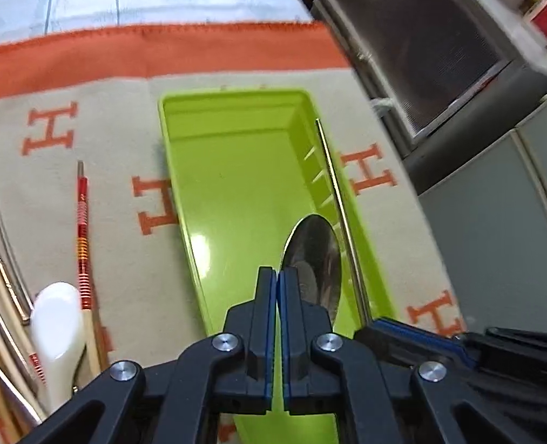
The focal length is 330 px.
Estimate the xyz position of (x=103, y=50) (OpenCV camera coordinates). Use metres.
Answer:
(-0.155, -0.149, 0.240)

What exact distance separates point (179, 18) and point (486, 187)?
559 mm

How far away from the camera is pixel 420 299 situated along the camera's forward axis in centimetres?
24.7

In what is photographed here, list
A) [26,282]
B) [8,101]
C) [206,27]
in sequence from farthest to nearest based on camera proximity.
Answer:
[206,27]
[8,101]
[26,282]

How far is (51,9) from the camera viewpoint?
245mm

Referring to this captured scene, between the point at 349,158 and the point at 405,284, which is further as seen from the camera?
the point at 349,158

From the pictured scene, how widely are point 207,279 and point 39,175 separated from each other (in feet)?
0.466

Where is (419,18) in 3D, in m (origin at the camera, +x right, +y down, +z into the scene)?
(0.297, -0.403, 0.528)

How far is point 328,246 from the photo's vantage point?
13.8cm

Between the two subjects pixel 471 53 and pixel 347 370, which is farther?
pixel 471 53

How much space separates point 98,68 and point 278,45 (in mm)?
181

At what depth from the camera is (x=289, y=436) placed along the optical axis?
0.609 ft

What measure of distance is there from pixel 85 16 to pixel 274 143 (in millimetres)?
246

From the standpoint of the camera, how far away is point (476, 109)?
0.489m

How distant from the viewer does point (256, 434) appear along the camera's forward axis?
0.595 feet

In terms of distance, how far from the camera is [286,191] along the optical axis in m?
0.247

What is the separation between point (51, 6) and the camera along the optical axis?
24.6cm

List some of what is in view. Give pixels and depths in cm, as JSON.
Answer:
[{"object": "chopstick", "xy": [339, 203], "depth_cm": 22.0}, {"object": "lime green tray", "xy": [234, 182], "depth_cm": 23.7}, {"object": "white ceramic spoon", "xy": [57, 333], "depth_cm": 15.4}, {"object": "metal spoon", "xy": [315, 263], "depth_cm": 13.5}]
